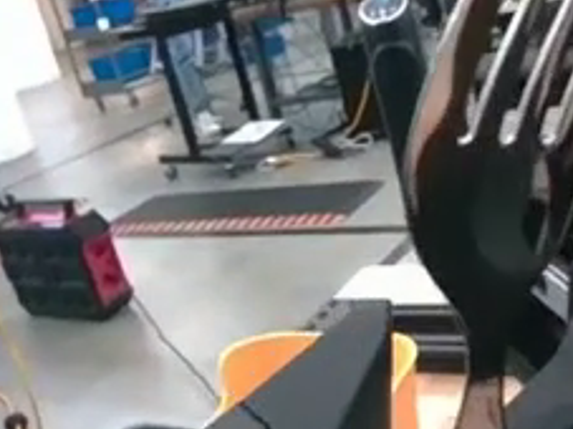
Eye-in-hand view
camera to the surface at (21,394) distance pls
Maybe 280.6 centimeters.
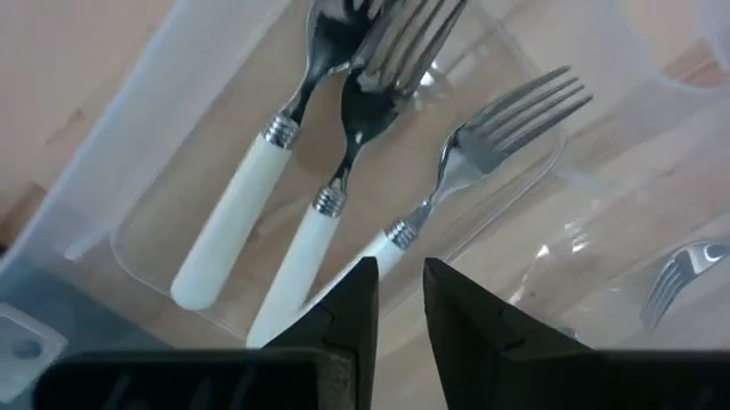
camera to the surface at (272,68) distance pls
Maybe 13.1 centimeters.
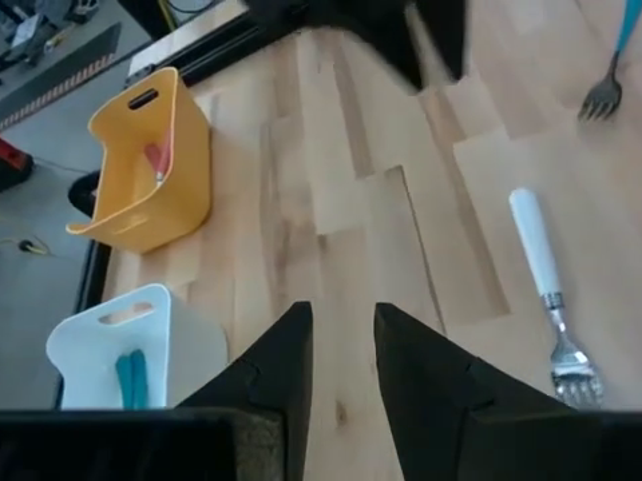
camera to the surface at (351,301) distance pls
Maybe 34.4 centimeters.
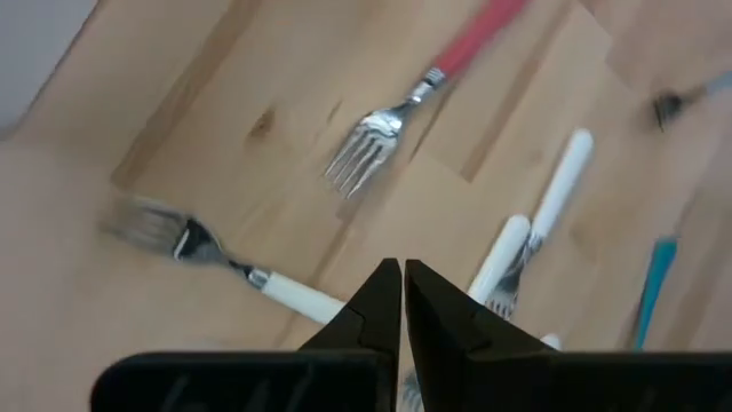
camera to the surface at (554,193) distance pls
Maybe 25.6 centimeters.
